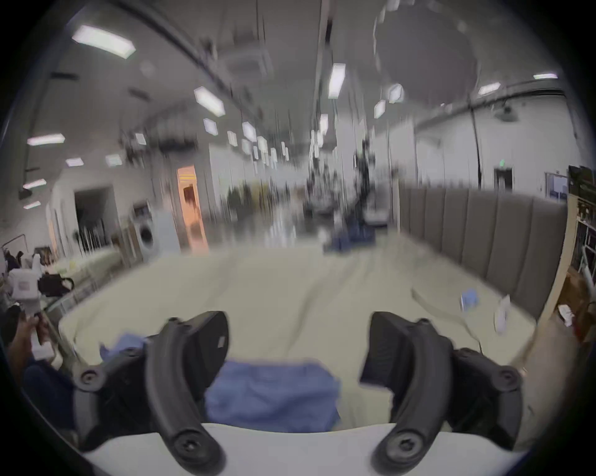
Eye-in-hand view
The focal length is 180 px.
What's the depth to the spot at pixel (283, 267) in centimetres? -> 101.9 cm.
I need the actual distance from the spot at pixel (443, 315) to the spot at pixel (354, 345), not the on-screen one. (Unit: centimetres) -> 31.2 cm.
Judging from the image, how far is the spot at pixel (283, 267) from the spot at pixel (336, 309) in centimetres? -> 50.8 cm.
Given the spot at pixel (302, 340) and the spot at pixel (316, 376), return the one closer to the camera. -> The spot at pixel (316, 376).
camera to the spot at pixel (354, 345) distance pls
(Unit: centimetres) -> 39.4 cm.
